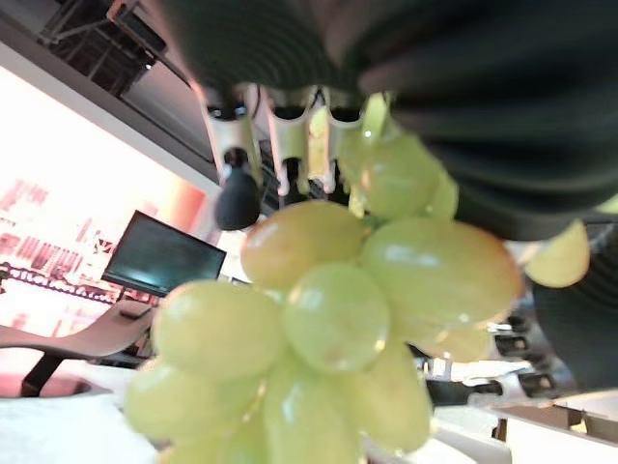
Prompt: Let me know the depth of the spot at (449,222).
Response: 0.078 m.

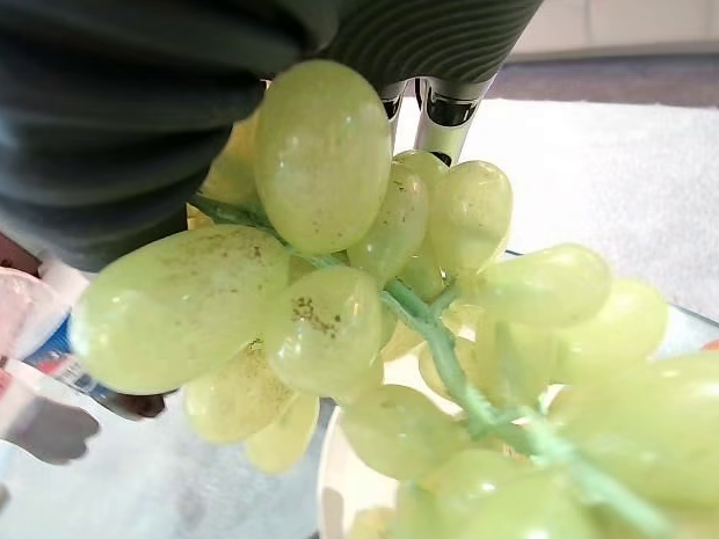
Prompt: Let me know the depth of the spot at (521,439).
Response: 0.084 m.

